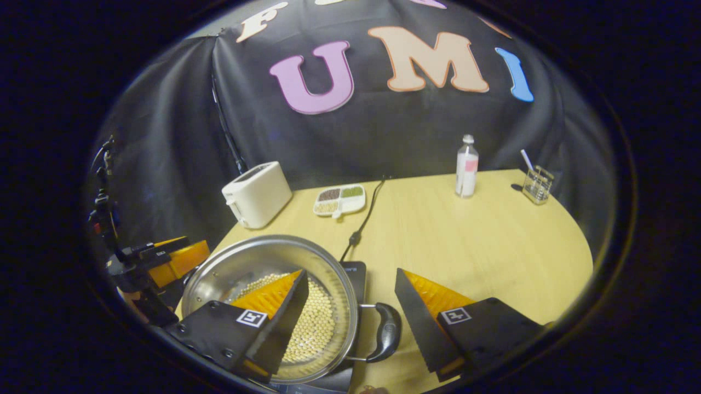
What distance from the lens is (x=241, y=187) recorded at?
39.6 cm

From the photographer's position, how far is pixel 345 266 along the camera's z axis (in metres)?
0.269

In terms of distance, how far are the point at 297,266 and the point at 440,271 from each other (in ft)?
0.821

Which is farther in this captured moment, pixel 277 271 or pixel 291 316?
pixel 277 271

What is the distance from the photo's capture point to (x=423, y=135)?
52.5 cm

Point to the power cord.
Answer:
(366,216)

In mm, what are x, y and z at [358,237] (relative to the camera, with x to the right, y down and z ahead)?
(17, 92, 399)

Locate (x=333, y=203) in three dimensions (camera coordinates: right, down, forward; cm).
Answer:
(-5.3, 0.5, 52.6)

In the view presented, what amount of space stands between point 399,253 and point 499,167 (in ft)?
1.971

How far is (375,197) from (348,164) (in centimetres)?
18.9

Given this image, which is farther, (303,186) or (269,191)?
(303,186)

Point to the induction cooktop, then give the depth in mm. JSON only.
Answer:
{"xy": [354, 271], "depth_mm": 262}

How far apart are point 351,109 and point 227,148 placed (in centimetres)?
51.4

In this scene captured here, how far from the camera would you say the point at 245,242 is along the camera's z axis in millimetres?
246

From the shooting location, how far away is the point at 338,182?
69.2 cm

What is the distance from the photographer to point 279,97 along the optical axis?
0.489 metres

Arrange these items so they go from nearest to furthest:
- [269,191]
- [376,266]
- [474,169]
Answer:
[376,266], [474,169], [269,191]

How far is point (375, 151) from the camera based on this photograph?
59.3 centimetres

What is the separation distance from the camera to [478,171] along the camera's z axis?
0.560 m
